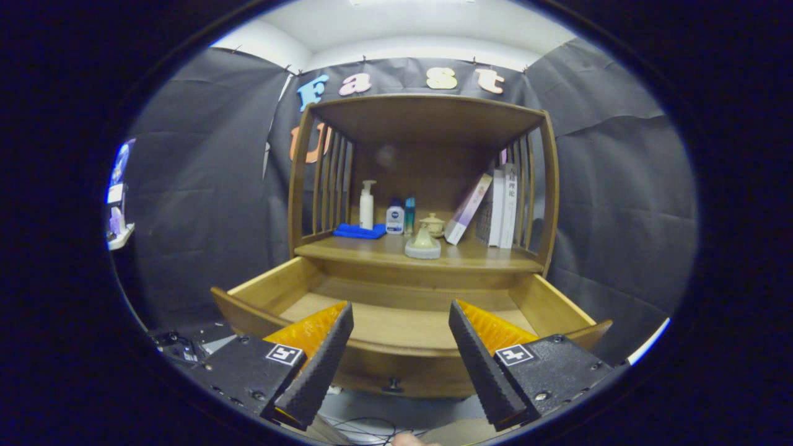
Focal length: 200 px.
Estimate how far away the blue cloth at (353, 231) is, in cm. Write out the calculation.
Actual span ≈ 16.0 cm
Edge pixels: (334, 231), (385, 231)
Span in pixels = 385 - 334 = 51 px
Distance = focal length × actual span / span in pixels = 200 × 16.0 / 51 = 62.7 cm
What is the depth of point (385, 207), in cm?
71.5
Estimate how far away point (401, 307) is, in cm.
37.5
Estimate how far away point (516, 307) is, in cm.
35.5
